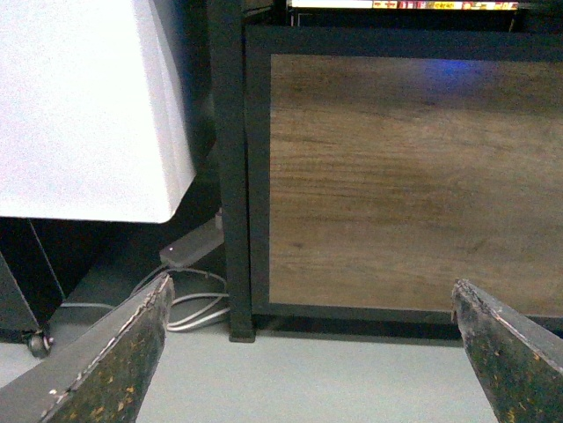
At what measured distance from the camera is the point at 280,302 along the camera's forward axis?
2.026ft

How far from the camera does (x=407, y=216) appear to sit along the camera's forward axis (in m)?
0.492

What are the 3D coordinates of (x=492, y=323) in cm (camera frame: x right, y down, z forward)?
(5.0, 2.6, 8.2)

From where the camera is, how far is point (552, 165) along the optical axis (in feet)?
1.438

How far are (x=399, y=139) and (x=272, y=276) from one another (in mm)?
292

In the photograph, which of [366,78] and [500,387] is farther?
[366,78]

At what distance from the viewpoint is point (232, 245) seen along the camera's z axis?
55.1 cm

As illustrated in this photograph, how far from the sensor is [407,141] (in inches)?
17.05

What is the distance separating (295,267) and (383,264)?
13.9 centimetres

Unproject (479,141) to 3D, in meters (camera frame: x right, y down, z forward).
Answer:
(0.244, -0.091, 0.428)

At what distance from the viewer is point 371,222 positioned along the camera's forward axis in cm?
50.2

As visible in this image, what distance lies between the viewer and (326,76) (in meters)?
0.401

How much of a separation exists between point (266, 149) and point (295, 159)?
3.9cm

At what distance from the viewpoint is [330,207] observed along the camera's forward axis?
19.40 inches

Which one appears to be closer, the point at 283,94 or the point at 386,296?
the point at 283,94

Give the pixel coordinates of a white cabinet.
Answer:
(89, 106)

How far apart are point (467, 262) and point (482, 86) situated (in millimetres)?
259

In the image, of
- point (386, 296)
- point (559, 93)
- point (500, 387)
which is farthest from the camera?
point (386, 296)
